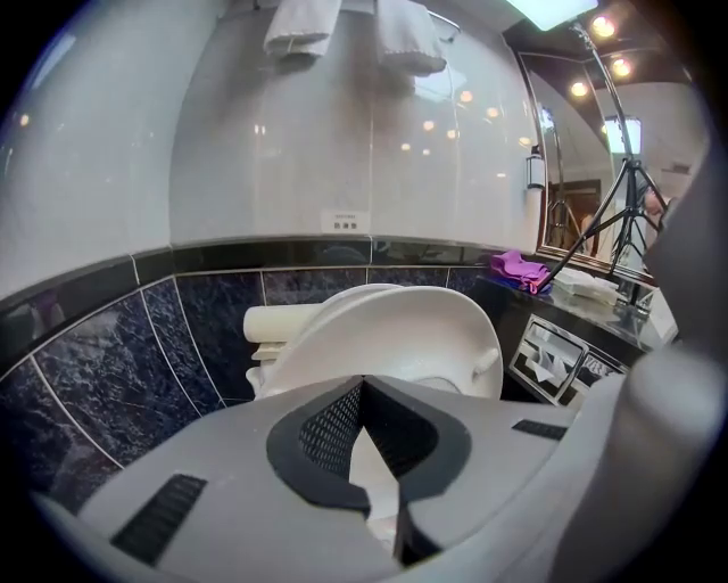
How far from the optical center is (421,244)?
0.390m

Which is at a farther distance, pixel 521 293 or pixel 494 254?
pixel 494 254

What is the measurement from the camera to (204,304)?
1.050 feet

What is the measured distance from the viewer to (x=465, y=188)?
372 mm

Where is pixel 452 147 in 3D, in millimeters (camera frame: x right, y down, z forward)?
(229, -356, 329)

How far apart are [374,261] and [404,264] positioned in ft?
0.245

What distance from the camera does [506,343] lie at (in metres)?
0.376

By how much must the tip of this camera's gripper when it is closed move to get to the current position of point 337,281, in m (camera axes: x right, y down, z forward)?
(-0.060, -0.069, 0.267)

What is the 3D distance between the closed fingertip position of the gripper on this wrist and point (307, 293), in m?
0.292

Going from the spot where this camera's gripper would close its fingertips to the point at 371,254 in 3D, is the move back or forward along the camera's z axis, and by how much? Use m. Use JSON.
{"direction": "forward", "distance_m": 0.262}

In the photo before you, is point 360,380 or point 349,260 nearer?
point 360,380

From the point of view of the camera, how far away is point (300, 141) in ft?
0.879

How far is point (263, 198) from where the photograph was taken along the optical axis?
289mm

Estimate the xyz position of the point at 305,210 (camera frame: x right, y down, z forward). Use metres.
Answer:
(-0.110, -0.157, 0.316)

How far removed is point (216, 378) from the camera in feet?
1.260

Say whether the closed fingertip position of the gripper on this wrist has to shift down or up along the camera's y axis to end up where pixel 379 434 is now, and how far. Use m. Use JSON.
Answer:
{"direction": "down", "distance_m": 0.033}

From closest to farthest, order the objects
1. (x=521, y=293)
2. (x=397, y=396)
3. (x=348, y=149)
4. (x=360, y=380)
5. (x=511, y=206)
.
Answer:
(x=397, y=396)
(x=360, y=380)
(x=348, y=149)
(x=521, y=293)
(x=511, y=206)

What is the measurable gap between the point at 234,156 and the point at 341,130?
22.3cm

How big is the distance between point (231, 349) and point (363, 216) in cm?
45.6

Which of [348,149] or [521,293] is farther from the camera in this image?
[521,293]

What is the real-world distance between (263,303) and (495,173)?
2.366ft

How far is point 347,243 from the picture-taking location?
352 mm

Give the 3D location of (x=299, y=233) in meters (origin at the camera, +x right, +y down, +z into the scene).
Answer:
(-0.124, -0.111, 0.328)

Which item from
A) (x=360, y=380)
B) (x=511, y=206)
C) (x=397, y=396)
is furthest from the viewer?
(x=511, y=206)

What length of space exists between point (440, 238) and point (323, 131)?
1.179 feet

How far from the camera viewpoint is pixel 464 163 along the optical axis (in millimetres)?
349

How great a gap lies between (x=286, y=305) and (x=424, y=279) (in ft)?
1.099
